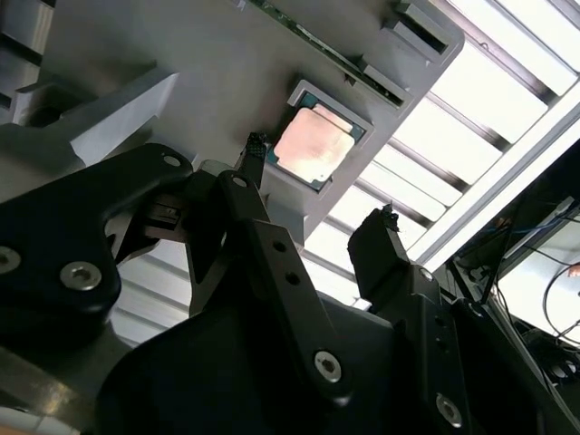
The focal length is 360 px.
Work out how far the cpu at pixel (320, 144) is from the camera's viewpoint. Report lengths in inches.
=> 9.3 inches
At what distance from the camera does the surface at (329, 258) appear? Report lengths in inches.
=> 12.4 inches
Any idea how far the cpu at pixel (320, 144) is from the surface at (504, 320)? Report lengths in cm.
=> 110.9 centimetres
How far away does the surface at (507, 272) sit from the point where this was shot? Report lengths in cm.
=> 123.7 centimetres
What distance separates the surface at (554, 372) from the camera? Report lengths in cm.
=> 164.5 centimetres
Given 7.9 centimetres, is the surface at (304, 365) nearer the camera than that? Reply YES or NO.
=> YES
